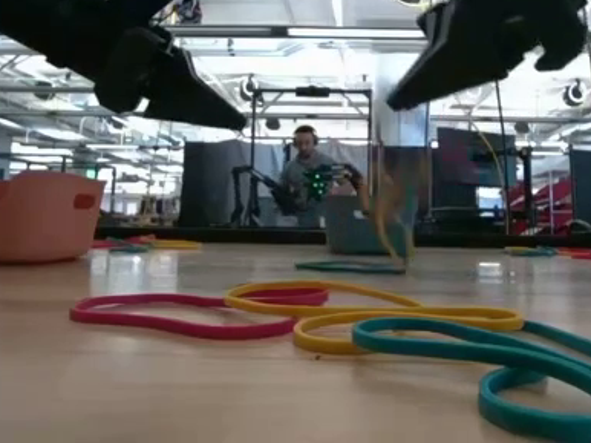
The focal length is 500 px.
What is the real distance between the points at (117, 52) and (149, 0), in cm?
8.1
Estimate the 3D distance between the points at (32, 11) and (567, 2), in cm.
34.5
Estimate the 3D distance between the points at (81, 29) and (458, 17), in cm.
26.3
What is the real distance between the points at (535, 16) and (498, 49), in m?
0.057
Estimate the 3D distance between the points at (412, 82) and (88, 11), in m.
0.238
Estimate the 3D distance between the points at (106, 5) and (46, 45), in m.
0.051
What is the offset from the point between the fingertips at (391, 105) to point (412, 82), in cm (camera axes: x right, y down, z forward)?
1.3, -1.4, -1.4
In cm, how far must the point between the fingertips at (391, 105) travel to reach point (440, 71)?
4.1
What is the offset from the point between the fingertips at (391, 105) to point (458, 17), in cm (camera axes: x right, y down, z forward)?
4.0, -5.1, -3.6
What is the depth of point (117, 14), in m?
0.359
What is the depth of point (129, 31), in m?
0.304
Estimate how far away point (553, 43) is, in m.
0.266
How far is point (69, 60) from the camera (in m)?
0.365
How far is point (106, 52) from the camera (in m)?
0.307
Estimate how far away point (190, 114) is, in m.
0.385
